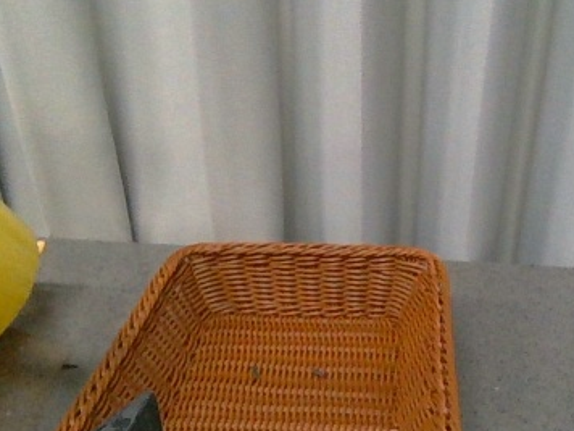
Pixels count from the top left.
The distance from the camera to point [402, 231] comes out to 0.730 meters.
Along the camera's viewing axis, point [203, 184] is 0.706 meters out.
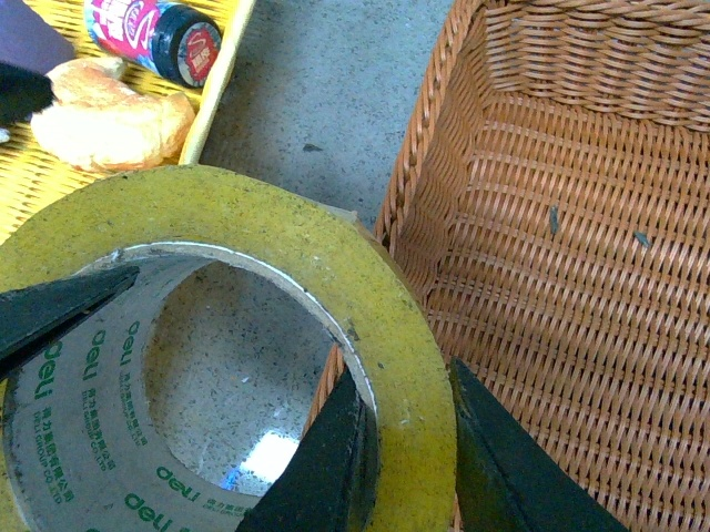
The distance from the camera to point [607, 135] comes out to 0.274 meters.
Along the camera's viewing axis, point [322, 469] is 0.066 meters out.
